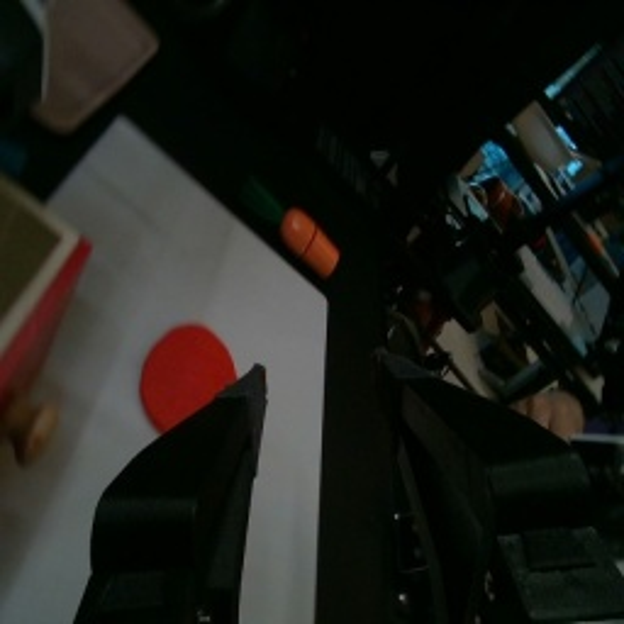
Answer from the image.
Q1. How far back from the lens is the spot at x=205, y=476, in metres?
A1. 0.077 m

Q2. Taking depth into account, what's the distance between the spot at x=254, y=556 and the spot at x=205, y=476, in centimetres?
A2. 20.9 cm

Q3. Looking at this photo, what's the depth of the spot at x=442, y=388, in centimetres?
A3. 10.6 cm

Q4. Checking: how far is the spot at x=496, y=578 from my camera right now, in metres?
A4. 0.072 m

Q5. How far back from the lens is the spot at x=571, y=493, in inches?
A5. 2.8 in

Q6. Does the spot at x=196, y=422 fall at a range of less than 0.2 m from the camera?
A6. Yes

